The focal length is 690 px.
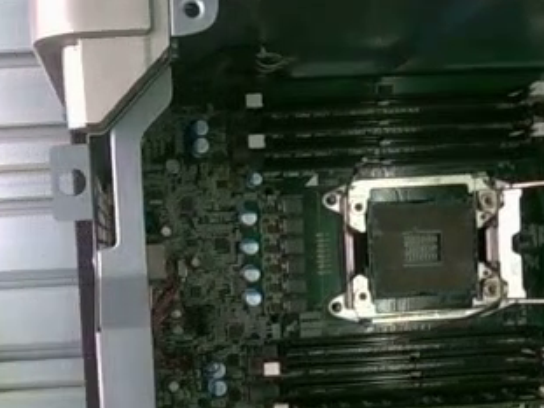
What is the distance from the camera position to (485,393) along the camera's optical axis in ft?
1.219

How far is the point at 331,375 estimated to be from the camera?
14.26 inches

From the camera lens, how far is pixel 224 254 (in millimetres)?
358

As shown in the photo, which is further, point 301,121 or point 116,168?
point 301,121

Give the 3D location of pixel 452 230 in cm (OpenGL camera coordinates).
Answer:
(9.2, -1.5, -38.0)

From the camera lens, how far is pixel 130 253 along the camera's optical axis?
218mm

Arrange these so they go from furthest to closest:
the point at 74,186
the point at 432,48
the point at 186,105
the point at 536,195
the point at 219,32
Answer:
1. the point at 536,195
2. the point at 186,105
3. the point at 432,48
4. the point at 219,32
5. the point at 74,186

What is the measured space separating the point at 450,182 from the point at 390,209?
0.113ft

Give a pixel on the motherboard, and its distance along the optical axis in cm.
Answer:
(439, 380), 37.3 cm

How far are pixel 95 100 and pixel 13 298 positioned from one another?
0.187 metres

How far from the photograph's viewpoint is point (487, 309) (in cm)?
37.9

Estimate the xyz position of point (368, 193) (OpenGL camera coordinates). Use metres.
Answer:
(0.048, 0.004, -0.374)

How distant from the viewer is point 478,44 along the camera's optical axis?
0.337 metres

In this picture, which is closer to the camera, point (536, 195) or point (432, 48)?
point (432, 48)

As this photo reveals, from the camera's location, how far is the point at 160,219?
0.353 meters

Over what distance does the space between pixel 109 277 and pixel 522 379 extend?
0.837 ft

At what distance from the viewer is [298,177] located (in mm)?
368

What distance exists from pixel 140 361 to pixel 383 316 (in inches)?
7.71
